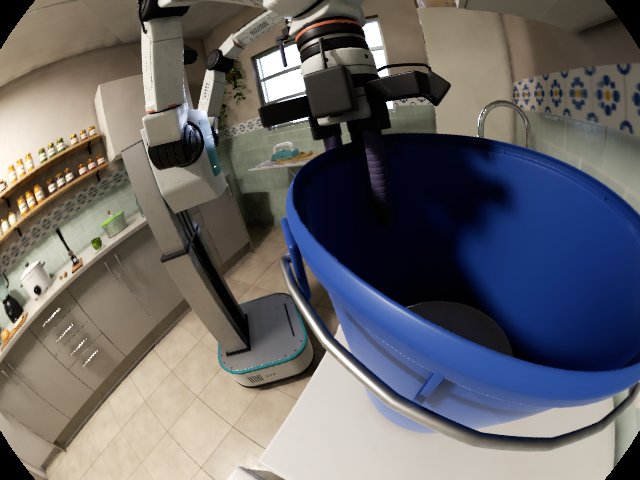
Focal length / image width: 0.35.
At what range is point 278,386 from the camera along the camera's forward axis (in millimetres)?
1044

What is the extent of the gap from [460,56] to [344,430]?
4.204ft

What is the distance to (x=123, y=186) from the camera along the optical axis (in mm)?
1422

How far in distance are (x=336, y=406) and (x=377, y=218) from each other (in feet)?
0.834

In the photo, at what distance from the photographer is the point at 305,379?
1066mm

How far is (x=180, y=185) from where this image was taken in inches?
22.25

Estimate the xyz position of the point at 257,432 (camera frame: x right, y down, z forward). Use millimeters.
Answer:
(-316, 972, 808)

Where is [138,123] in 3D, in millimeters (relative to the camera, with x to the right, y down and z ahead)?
(-1457, -935, 1209)

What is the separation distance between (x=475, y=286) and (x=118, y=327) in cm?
192.5

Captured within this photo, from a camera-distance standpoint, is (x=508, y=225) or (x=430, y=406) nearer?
(x=430, y=406)

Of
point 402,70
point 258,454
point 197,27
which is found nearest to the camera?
point 258,454

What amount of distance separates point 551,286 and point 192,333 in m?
1.926

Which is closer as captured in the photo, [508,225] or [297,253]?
[297,253]

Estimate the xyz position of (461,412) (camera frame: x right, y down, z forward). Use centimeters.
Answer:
(5.8, 7.1, 5.9)

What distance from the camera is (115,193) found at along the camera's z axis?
4.467 feet

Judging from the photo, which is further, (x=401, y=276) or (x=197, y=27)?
(x=197, y=27)

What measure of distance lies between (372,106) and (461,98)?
39.11 inches

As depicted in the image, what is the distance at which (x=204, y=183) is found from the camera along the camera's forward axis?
0.595 meters

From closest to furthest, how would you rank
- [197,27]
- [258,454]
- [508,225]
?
[508,225] → [258,454] → [197,27]

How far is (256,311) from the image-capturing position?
123.4 cm

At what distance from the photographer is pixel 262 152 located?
2.257 meters

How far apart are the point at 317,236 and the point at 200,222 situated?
6.104ft

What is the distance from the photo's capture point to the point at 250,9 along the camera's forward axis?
4.281 ft
